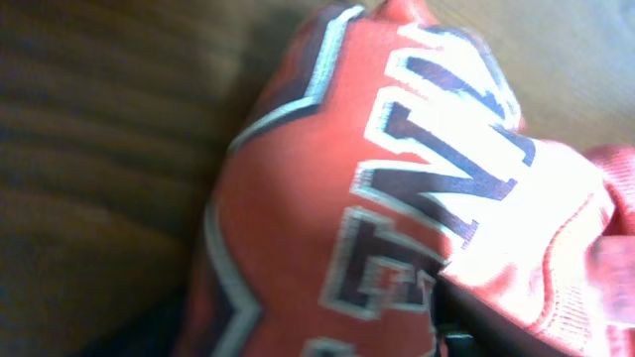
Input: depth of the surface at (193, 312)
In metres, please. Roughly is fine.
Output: 0.07m
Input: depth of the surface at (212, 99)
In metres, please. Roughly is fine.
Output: 0.11m
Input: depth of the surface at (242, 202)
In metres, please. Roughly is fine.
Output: 0.07m
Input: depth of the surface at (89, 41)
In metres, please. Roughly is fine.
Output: 0.09m
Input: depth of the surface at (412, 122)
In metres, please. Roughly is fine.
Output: 0.08m
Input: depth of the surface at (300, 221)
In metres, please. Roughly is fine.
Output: 0.07m
